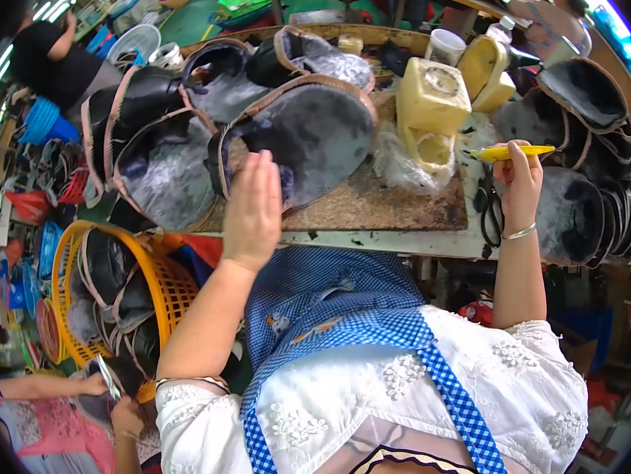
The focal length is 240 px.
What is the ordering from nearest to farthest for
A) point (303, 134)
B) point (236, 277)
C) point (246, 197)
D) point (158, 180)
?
point (246, 197) < point (236, 277) < point (303, 134) < point (158, 180)

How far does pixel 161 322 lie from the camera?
40.1cm

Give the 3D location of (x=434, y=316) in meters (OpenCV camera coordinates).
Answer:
(0.134, 0.090, 0.238)

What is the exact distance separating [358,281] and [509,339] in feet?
1.217

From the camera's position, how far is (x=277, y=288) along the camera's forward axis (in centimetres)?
56.5

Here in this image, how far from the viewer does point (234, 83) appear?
1.500 ft

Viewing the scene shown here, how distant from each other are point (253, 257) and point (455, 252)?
1.194ft

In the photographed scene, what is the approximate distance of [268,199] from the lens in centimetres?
28.1

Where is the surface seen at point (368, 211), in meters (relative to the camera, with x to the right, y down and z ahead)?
(0.089, -0.043, 0.401)

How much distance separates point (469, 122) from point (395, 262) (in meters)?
0.406

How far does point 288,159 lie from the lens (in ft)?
1.252

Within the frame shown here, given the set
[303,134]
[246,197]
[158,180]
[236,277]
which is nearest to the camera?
[246,197]

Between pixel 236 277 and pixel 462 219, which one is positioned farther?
pixel 462 219

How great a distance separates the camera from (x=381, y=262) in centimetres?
54.4

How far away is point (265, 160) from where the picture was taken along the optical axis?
0.273 meters

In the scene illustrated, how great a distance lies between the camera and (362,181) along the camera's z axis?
408 millimetres

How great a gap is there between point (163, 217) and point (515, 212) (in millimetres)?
582

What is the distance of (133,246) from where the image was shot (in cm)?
44.4

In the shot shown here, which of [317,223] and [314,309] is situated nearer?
[317,223]

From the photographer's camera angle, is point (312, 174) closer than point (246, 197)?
No

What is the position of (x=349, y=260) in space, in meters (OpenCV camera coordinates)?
(0.080, 0.054, 0.568)

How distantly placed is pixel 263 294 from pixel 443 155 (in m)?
0.492

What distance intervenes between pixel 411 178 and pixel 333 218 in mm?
147
